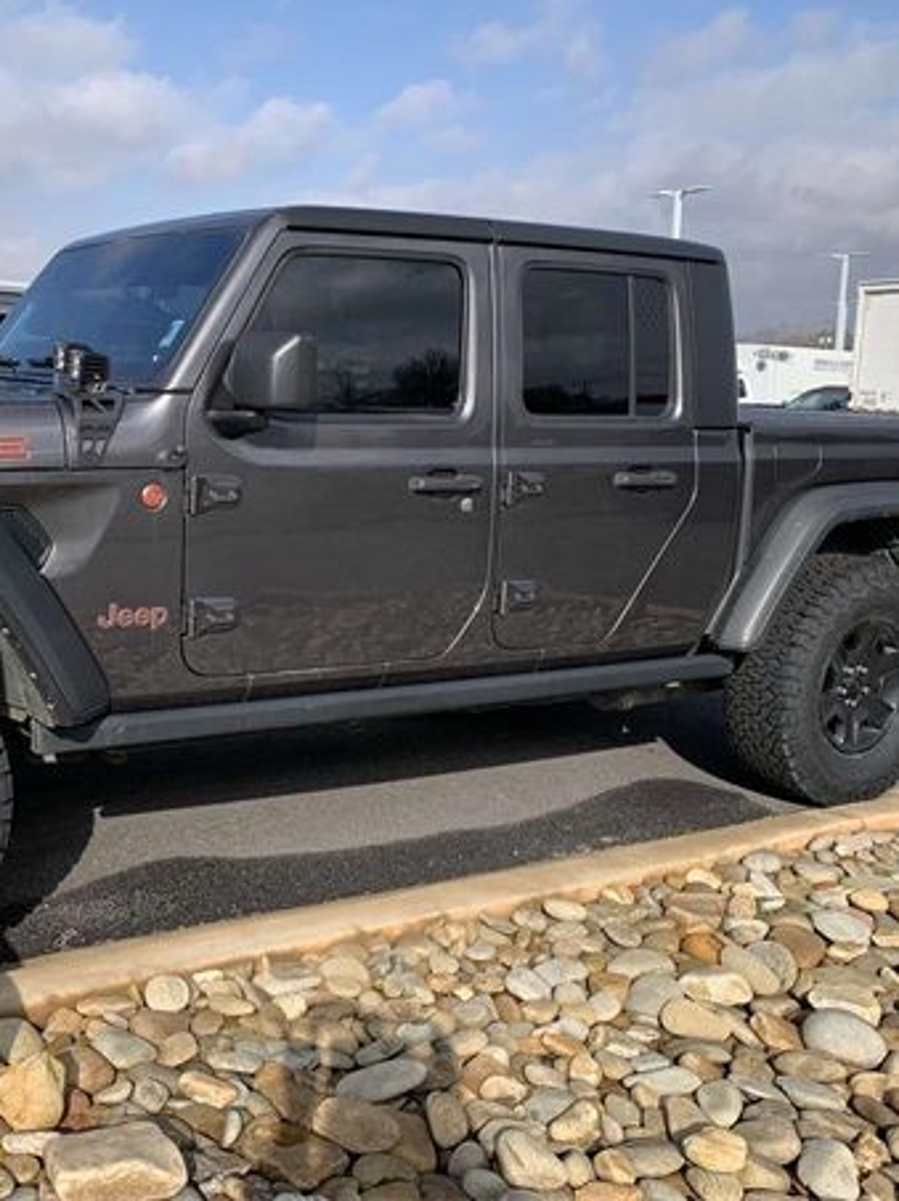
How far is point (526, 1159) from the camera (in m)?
2.529
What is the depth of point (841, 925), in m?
3.616
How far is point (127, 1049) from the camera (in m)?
2.849
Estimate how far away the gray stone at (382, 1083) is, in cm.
280.5
